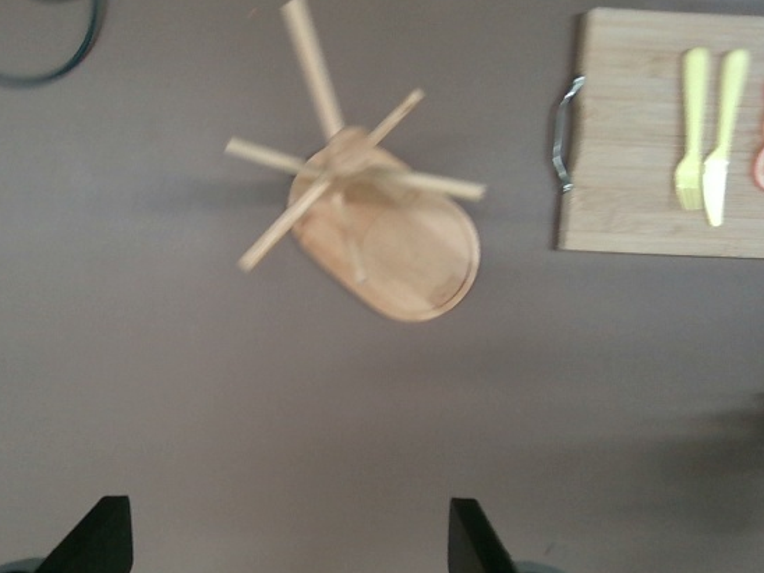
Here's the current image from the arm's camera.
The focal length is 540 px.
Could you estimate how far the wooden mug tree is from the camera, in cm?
Its depth is about 56.8 cm.
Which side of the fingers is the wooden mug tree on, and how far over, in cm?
Close to 7.1 cm to the right.
